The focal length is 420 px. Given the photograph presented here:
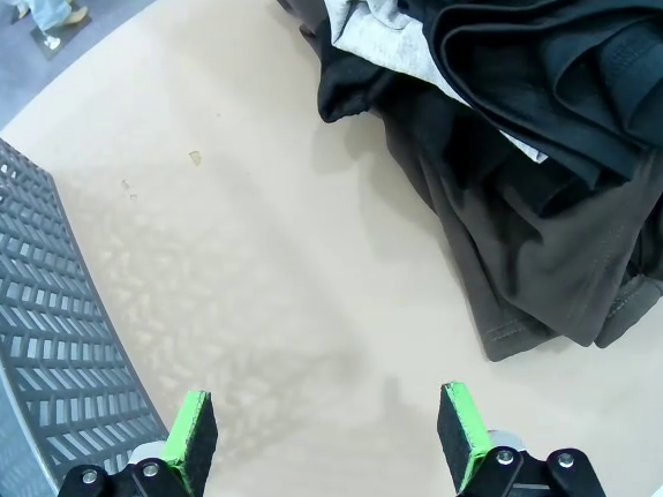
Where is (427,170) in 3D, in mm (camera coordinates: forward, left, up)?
(237, -56, 46)

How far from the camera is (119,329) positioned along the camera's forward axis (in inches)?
10.32

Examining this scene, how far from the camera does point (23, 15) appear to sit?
1.610m

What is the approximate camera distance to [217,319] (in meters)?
0.257

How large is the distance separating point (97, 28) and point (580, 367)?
6.742ft

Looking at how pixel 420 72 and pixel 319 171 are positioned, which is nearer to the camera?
pixel 420 72

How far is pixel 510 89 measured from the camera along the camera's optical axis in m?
0.137

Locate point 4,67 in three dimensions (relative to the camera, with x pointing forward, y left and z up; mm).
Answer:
(1532, 1691, 970)

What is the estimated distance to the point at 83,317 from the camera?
232 mm

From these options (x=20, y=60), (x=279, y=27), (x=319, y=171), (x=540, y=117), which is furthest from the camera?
(x=20, y=60)

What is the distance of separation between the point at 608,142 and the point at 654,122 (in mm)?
22

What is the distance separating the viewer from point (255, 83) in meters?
0.293

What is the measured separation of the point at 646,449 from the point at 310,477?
9.45 inches

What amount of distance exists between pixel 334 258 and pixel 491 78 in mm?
151

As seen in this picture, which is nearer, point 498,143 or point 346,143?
point 498,143

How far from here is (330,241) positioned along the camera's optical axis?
26.2cm

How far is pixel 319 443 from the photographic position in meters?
0.235

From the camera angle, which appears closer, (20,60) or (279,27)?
(279,27)

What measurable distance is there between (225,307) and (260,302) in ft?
0.076

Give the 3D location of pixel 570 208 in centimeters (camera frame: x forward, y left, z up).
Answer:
(18.5, -12.0, 2.1)

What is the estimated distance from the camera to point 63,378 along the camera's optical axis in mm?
177

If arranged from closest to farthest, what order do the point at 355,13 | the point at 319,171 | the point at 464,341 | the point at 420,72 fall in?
the point at 420,72, the point at 355,13, the point at 464,341, the point at 319,171

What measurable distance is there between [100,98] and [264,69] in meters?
0.150
